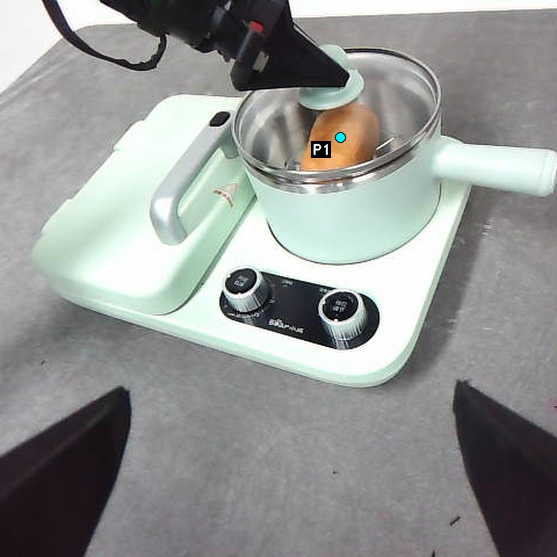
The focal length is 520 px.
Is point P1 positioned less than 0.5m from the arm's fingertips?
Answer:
yes
